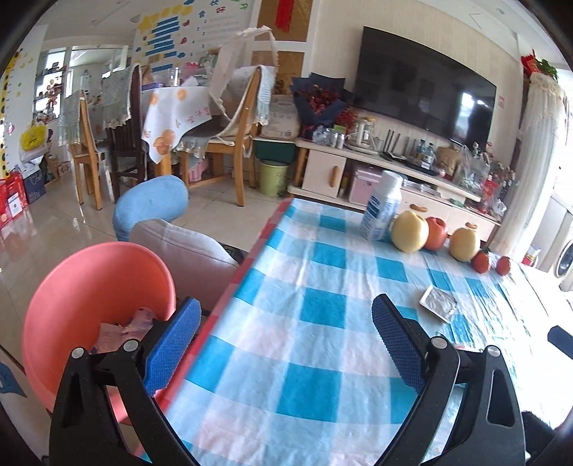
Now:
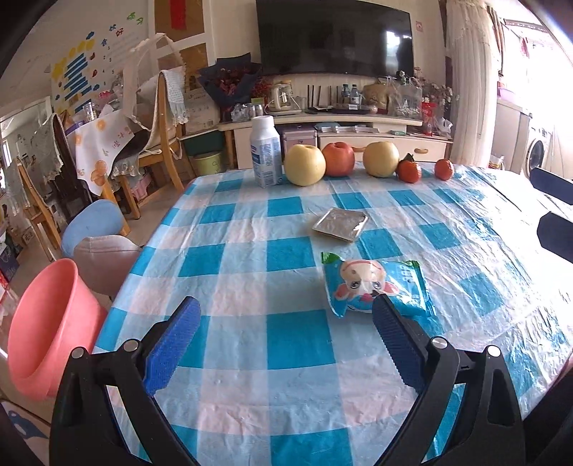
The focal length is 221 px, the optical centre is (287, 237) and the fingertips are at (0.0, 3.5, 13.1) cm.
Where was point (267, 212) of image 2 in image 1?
[378, 271]
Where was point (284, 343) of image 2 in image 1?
[401, 402]
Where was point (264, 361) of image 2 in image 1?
[388, 416]
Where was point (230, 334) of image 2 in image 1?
[360, 391]
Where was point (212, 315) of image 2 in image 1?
[344, 372]
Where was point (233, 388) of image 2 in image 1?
[363, 439]
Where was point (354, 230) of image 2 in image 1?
[449, 313]
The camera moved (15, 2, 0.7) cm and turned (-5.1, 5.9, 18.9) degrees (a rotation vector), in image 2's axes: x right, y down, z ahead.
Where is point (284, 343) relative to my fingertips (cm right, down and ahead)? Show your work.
Same point in image 1: (401, 402)
Lens distortion: too large to triangulate
Estimated depth ≈ 17.5 cm
Right of the camera ≈ -0.3 cm
Down from the camera ≈ 9.1 cm
Offset = (right, down, depth) - fingertips = (-0.3, 9.1, 17.5) - (0.0, 3.5, 13.1) = (-0.3, 5.6, 4.4) cm
If I closed now, would that point be between the fingertips? no
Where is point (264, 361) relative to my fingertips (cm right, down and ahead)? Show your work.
Same point in image 1: (388, 416)
Lens distortion: too large to triangulate
Estimated depth ≈ 16.2 cm
Right of the camera ≈ -1.9 cm
Down from the camera ≈ 10.3 cm
Offset = (right, down, depth) - fingertips = (-1.9, 10.3, 16.2) - (0.0, 3.5, 13.1) = (-1.9, 6.8, 3.1) cm
If I closed now, would that point be between the fingertips? no
